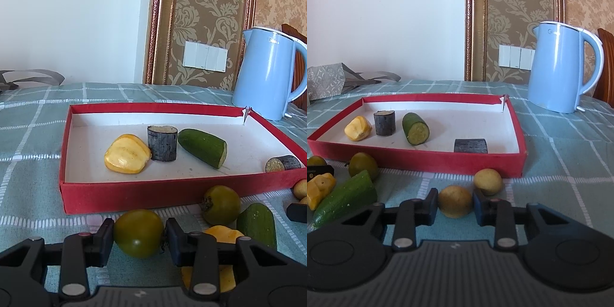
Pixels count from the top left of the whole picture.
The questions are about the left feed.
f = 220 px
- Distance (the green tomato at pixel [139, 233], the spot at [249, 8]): 90.8 cm
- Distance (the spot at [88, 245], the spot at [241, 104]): 55.2 cm
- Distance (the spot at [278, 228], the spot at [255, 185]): 5.2 cm
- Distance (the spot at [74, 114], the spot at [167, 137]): 15.2 cm
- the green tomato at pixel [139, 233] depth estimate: 13.0 cm
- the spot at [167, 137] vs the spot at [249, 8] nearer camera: The spot at [167, 137]
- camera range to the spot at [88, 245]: 9.6 cm
